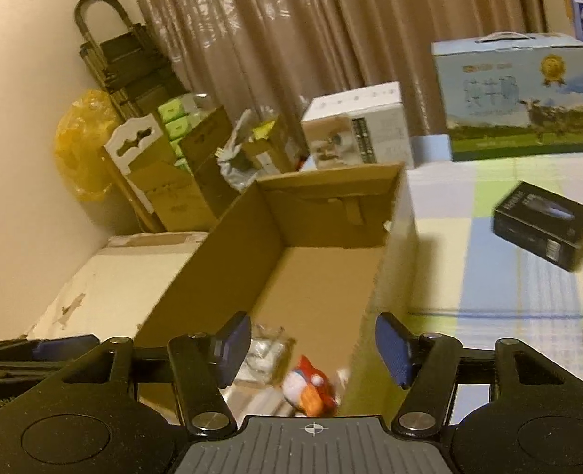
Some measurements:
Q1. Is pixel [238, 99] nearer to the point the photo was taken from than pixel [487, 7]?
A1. no

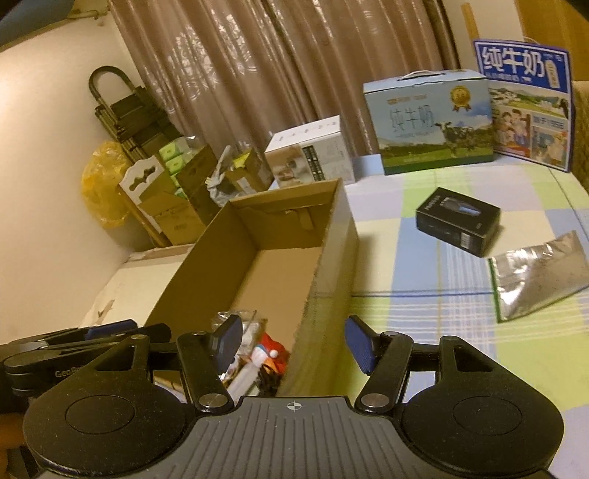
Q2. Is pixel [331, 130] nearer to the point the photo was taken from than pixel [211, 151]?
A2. yes

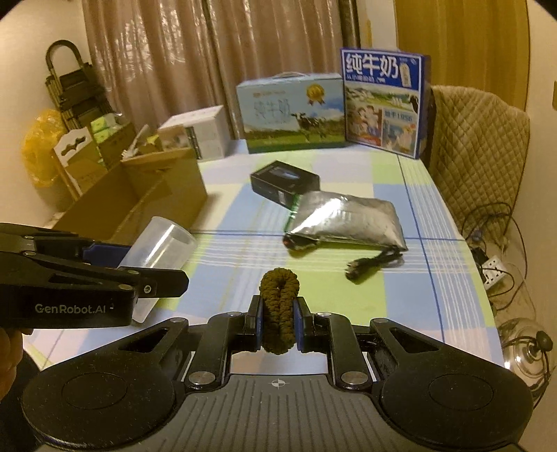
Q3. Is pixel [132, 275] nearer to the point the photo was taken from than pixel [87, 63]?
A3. yes

